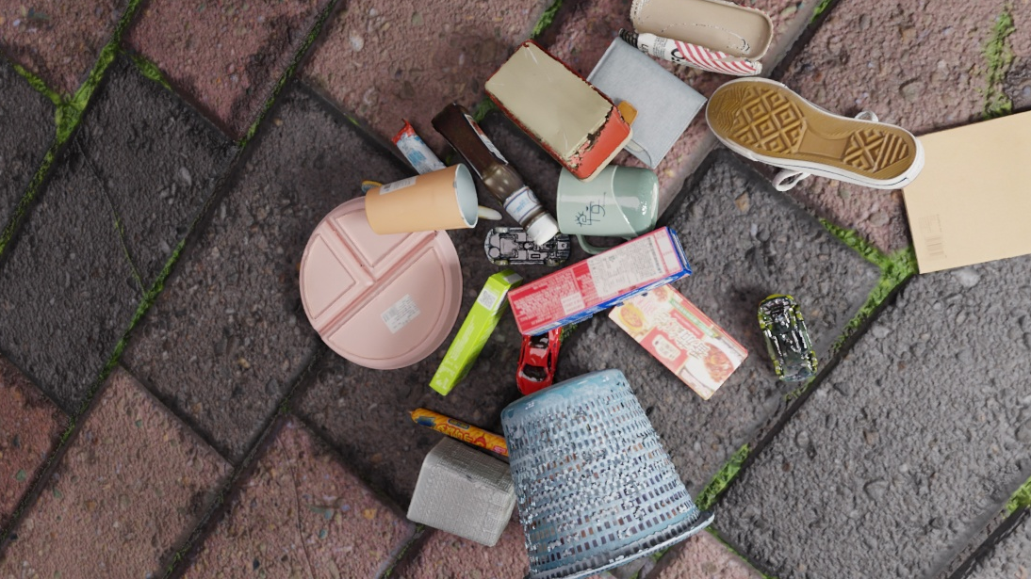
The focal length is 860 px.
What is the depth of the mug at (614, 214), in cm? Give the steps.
Endpoints: (555, 209), (658, 209)
Actual size ≈ 11.9 cm
Size in pixels = 658 − 555 = 103 px
Depth = focal length × actual size / size in pixels = 860 × 11.9 / 103 = 99.4 cm
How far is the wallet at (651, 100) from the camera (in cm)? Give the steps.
Endpoints: (593, 68), (682, 134)
Actual size ≈ 12.9 cm
Size in pixels = √((682 − 593)² + (134 − 68)²) = 111 px
Depth = focal length × actual size / size in pixels = 860 × 12.9 / 111 = 99.9 cm
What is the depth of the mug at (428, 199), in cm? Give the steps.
Endpoints: (367, 220), (476, 193)
Actual size ≈ 13.6 cm
Size in pixels = √((476 − 367)² + (220 − 193)²) = 112 px
Depth = focal length × actual size / size in pixels = 860 × 13.6 / 112 = 104.4 cm
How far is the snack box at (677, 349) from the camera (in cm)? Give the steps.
Endpoints: (629, 299), (726, 380)
Actual size ≈ 14.9 cm
Size in pixels = √((726 − 629)² + (380 − 299)²) = 126 px
Depth = focal length × actual size / size in pixels = 860 × 14.9 / 126 = 101.7 cm
